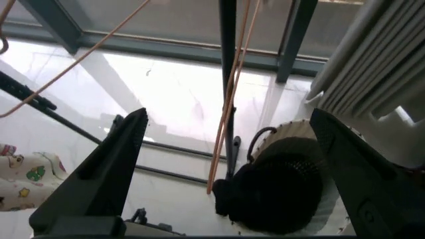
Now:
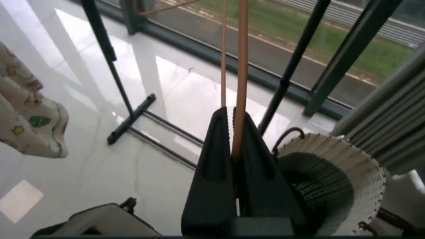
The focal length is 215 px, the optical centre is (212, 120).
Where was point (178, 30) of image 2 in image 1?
[119, 32]
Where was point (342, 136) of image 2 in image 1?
[322, 93]
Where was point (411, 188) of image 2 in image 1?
[399, 123]
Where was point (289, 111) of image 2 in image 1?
[262, 83]
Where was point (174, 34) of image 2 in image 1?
[118, 37]
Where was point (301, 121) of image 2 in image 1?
[277, 90]
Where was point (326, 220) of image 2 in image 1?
[324, 193]
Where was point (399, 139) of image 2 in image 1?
[378, 85]
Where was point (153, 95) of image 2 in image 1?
[118, 116]
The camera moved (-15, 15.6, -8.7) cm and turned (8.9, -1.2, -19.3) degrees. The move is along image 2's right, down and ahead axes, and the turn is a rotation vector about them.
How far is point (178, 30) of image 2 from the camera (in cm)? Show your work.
Same point in image 1: (119, 32)
Lens distortion: small
Without the rotation = (119, 32) rotated by (-8.9, 1.2, 19.3) degrees = (156, 46)
Disparity in x = 156 - 178 = -22 px
Pixels from centre = 156 - 212 = -56 px
Depth = (focal length × move right - pixels from centre × move ahead) / disparity = (215 × (-15) - (-56) × (-8.7)) / (-22) = (-3225 - 487.2) / (-22) = -3712.2 / (-22) = 168.7 cm
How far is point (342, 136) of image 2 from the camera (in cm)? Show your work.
Same point in image 1: (322, 93)
Lens distortion: small
Without the rotation = (322, 93) rotated by (-8.9, 1.2, 19.3) degrees = (326, 165)
Disparity in y = 165 - 136 = 29 px
Pixels from centre = 165 - 120 = 45 px
Depth = (focal length × move down - pixels from centre × move ahead) / disparity = (215 × 15.6 - 45 × (-8.7)) / 29 = (3354 - (-391.5)) / 29 = 3745.5 / 29 = 129.2 cm
